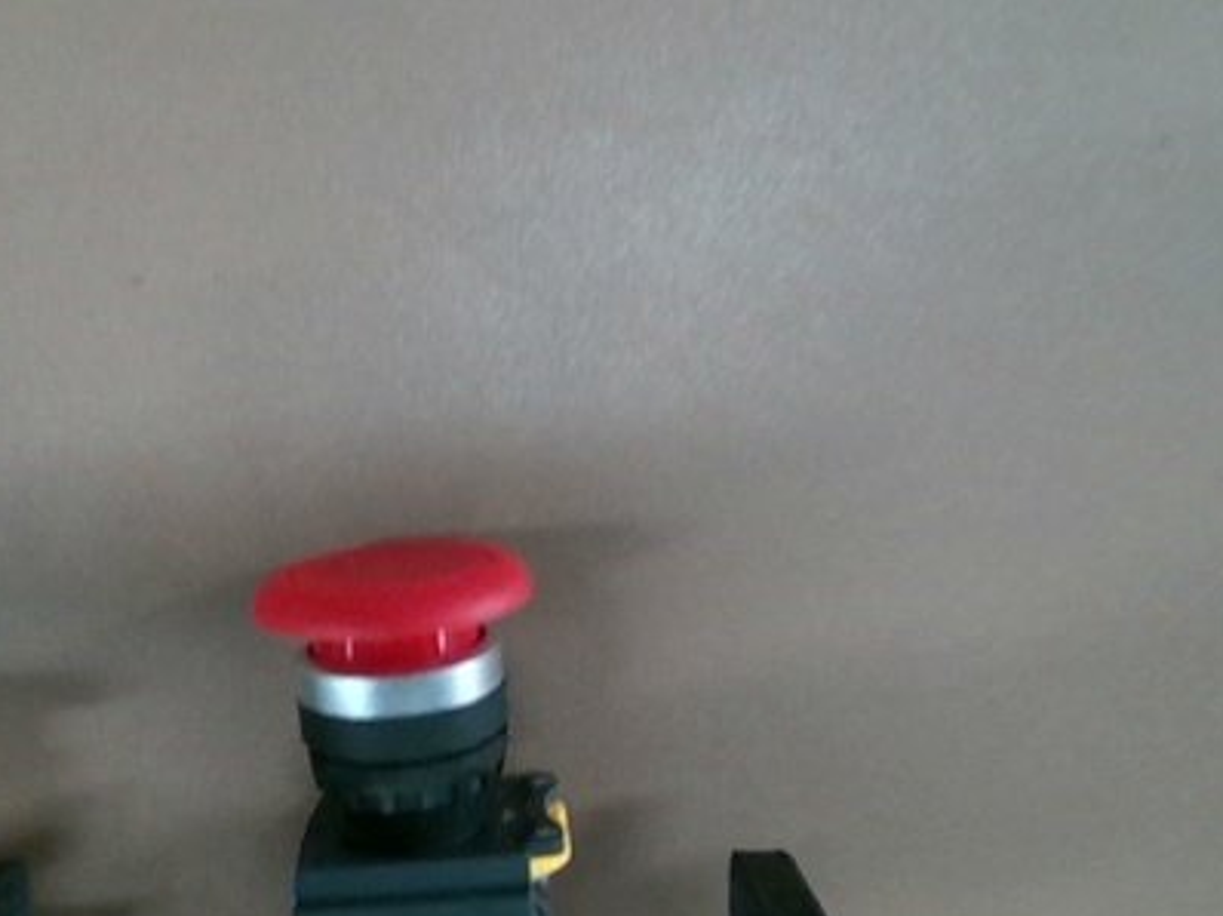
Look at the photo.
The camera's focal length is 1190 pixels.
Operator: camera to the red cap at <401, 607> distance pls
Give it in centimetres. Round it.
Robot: 16
